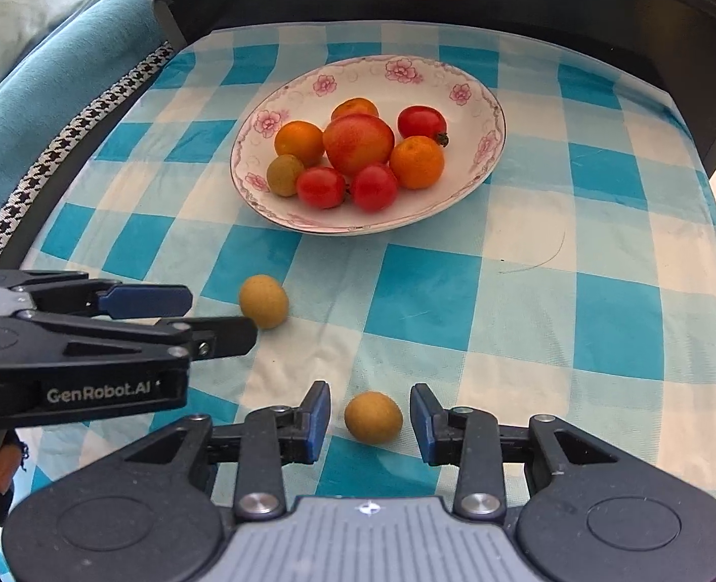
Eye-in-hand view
Question: Report the depth value at the point at <245, 101>. I need it in millimetres.
Answer: 322 mm

Question: Estimate the true distance between the point at <514, 85> and the point at <129, 165>. I need it in millimetres.
Answer: 366 mm

Question: Please tell me the depth of the point at <85, 325> as seen from the camera. I need it in millimetres.
Answer: 93 mm

Question: Depth reading at the point at <514, 85>, in millimetres?
Answer: 268 mm

